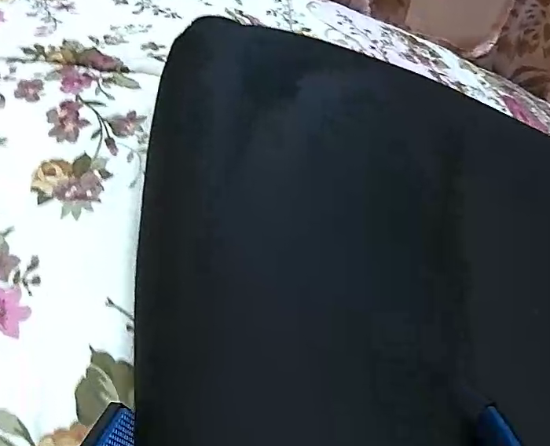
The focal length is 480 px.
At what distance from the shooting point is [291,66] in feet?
0.629

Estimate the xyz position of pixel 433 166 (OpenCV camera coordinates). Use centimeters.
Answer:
(6.0, -2.3, 17.9)

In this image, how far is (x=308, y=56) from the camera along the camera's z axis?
199 millimetres

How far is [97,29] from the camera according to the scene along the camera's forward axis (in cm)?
28.6

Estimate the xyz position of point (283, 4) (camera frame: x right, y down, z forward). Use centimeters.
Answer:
(0.5, -21.2, 43.6)

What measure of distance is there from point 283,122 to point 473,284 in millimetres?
86

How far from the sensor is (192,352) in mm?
112

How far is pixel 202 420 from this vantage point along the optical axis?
0.336ft

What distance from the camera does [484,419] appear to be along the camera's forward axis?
0.354 feet

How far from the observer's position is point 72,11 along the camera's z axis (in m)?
0.298

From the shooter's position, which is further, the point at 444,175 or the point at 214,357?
the point at 444,175

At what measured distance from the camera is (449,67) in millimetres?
484

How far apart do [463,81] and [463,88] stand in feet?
0.079

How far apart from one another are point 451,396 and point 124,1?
1.126 ft

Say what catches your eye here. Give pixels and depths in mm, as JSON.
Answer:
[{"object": "black pants", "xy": [371, 308], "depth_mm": 132}]

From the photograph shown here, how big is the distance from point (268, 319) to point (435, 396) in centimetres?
5.0

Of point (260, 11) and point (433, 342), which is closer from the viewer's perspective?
point (433, 342)

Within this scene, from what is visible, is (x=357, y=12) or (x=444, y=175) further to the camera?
(x=357, y=12)
